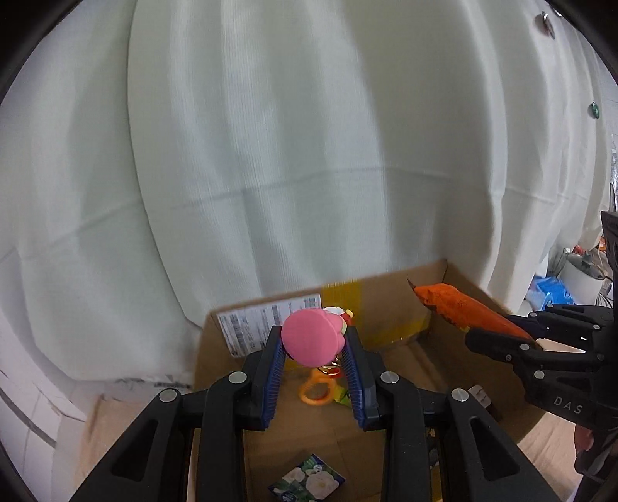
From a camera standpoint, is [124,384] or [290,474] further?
[124,384]

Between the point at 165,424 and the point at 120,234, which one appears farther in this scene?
the point at 120,234

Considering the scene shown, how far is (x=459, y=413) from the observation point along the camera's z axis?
2.15 inches

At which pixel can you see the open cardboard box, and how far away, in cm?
[390,309], 32.0 cm

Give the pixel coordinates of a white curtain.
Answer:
(270, 155)

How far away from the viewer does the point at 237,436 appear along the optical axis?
2.08 inches

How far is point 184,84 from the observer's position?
12.5cm

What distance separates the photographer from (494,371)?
0.23m

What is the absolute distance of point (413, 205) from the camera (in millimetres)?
269

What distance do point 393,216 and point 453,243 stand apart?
92mm

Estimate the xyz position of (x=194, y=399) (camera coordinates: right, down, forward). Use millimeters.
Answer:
(-43, 47, 69)

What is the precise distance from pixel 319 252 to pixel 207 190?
141 millimetres

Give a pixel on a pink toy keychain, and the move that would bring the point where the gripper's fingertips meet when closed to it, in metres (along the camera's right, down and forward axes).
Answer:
[311, 338], offset (-0.001, -0.002, -0.020)

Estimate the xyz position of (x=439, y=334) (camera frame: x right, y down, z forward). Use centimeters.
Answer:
(20.7, 10.6, 34.5)

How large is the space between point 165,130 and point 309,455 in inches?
15.21

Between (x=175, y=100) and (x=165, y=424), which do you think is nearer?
(x=165, y=424)

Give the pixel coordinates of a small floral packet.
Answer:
(309, 479)

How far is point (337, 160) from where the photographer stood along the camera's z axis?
23.0 centimetres

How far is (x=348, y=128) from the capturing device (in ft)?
0.71

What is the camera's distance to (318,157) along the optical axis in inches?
8.65

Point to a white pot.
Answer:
[583,278]

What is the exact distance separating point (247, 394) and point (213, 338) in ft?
0.67
